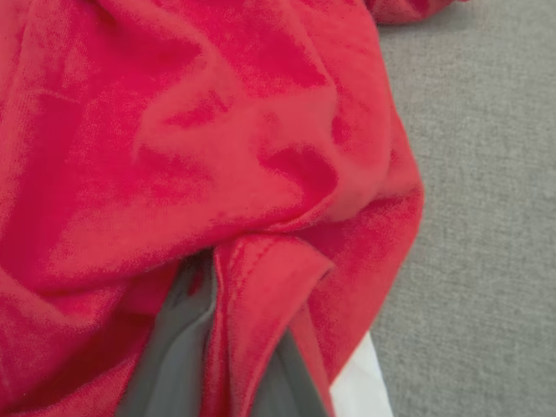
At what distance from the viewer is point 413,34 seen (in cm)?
19.0

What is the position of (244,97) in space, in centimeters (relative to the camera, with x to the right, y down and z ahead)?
(-0.9, -2.9, 10.8)

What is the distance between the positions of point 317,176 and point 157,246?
0.038 m

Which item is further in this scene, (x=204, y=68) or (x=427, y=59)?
(x=427, y=59)

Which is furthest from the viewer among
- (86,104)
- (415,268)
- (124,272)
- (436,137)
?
(436,137)

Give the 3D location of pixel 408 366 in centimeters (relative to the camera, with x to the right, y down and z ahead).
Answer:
(3.5, 4.4, 11.8)

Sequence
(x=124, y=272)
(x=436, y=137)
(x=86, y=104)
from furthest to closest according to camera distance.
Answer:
(x=436, y=137), (x=86, y=104), (x=124, y=272)

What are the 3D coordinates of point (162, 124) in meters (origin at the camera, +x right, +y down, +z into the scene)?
(-0.028, -0.020, 0.097)

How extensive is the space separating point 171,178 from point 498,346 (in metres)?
0.101

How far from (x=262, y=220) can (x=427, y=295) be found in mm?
67

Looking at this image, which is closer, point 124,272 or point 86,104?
point 124,272

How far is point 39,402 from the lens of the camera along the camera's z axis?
0.079 meters

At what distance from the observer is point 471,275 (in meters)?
0.132

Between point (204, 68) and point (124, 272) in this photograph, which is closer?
point (124, 272)

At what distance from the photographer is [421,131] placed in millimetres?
160

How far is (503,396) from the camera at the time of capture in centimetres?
11.6

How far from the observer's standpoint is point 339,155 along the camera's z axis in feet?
0.321

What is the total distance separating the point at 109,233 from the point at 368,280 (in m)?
0.068

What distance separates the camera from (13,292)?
6.8 cm

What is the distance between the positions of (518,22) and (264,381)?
204mm

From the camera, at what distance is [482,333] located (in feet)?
0.405

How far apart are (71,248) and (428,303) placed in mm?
100

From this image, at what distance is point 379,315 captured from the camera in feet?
0.406
